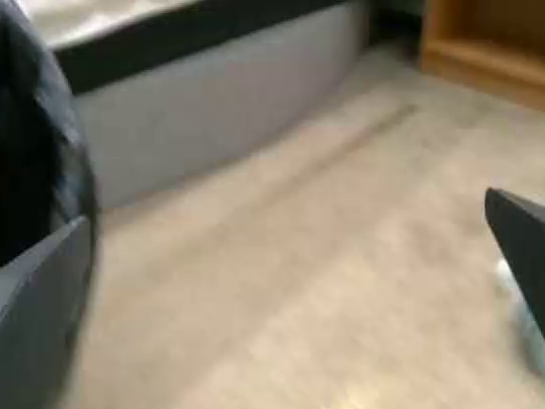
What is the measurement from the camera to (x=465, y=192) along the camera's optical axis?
0.988 metres

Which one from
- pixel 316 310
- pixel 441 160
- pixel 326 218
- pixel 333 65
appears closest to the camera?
pixel 316 310

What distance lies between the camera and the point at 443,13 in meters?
1.450

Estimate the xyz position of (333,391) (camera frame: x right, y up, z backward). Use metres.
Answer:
(0.073, -0.171, -0.627)

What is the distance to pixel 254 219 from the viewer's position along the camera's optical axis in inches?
35.36

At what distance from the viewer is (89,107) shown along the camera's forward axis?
80.5 centimetres

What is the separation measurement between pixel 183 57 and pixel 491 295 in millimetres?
598

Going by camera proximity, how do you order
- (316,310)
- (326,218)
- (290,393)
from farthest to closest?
1. (326,218)
2. (316,310)
3. (290,393)

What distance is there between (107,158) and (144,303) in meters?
0.238

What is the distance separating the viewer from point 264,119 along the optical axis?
1.088 metres

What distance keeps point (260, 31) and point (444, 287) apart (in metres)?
0.538

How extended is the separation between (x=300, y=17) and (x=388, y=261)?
0.509 metres

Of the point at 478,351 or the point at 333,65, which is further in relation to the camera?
the point at 333,65

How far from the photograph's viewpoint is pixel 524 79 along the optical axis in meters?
1.297

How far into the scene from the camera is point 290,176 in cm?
101.1

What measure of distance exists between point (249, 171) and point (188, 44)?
23.3 centimetres

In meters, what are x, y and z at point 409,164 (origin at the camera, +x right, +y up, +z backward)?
(0.286, 0.065, -1.063)

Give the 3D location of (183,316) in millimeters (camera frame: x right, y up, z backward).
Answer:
(-127, -118, -712)

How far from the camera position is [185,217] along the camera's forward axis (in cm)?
89.6

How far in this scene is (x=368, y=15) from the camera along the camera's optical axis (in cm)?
152.8

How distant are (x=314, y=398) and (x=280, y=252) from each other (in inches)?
9.52

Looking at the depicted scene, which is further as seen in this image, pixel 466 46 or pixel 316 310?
pixel 466 46

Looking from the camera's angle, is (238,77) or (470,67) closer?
(238,77)
